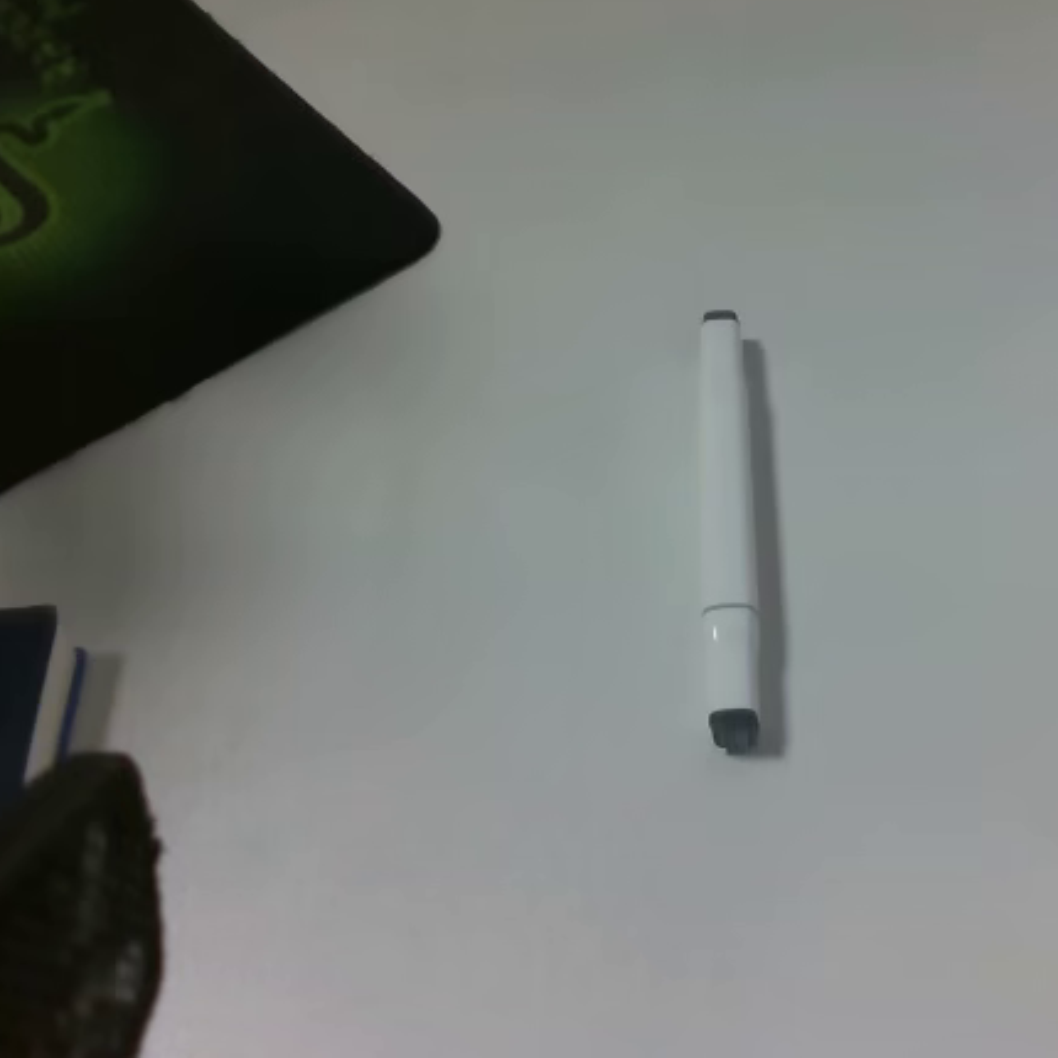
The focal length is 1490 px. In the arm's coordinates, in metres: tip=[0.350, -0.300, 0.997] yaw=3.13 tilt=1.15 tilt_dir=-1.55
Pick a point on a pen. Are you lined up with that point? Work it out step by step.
Pen: pixel (722, 527)
Spot straight below the gripper: below the picture
Error right in the picture ≈ 0.007 m
Error up in the picture ≈ 0.224 m
Picture right, in the arm's axes = (cos(yaw), sin(yaw)) = (cos(3.13), sin(3.13)) = (-1.000, 0.012)
Picture up, in the arm's axes = (-sin(yaw), cos(yaw)) = (-0.012, -1.000)
Move = error right × picture right + error up × picture up = 0.007 × (-1.000, 0.012) + 0.224 × (-0.012, -1.000) = (-0.010, -0.224) m
Target = tip + move = (0.350, -0.300) + (-0.010, -0.224) = (0.340, -0.524) m
Distance to move = √((-0.010)² + (-0.224)²) = 0.224 m
Lined up (within 0.02 m)? 0.224 ≥ 0.02, so no
